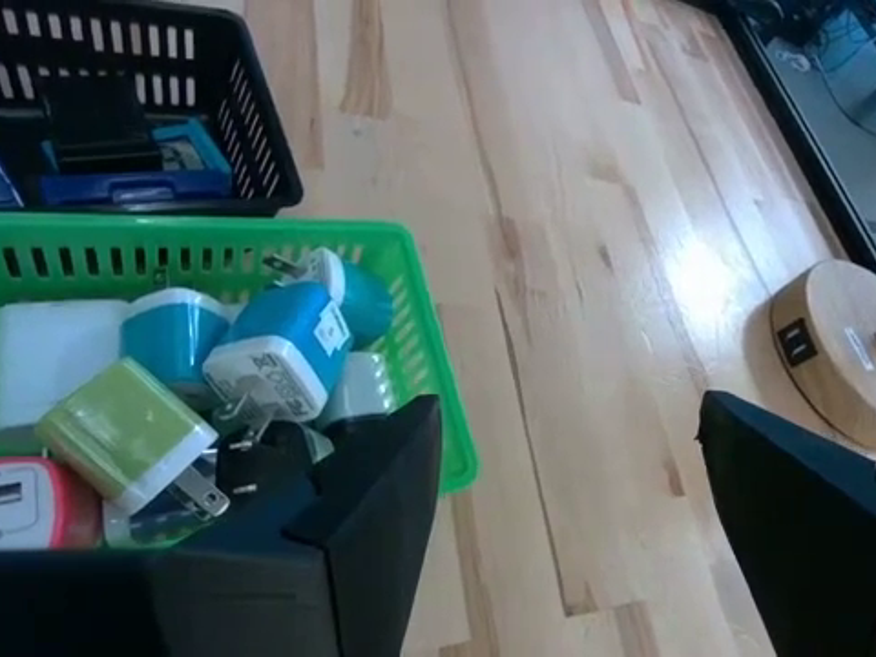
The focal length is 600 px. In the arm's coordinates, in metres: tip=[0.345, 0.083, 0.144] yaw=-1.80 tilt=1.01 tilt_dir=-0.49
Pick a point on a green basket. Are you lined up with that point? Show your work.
Green basket: at (22, 256)
Going straight down, the gripper lands at: (401, 583)
Offset right in the picture ≈ -0.143 m
Offset up in the picture ≈ 0.077 m
Picture right, in the arm's axes = (cos(yaw), sin(yaw)) = (cos(-1.80), sin(-1.80)) = (-0.227, -0.974)
Picture up, in the arm's axes = (-sin(yaw), cos(yaw)) = (0.974, -0.227)
Move = offset right · picture right + offset up · picture up = -0.143 · (-0.227, -0.974) + 0.077 · (0.974, -0.227) = (0.107, 0.122) m
New position = tip + move = (0.345, 0.083) + (0.107, 0.122) = (0.452, 0.205) m
Length of the move = √(0.107² + 0.122²) = 0.162 m
Lined up (within 0.02 m)? 0.162 ≥ 0.02, so no
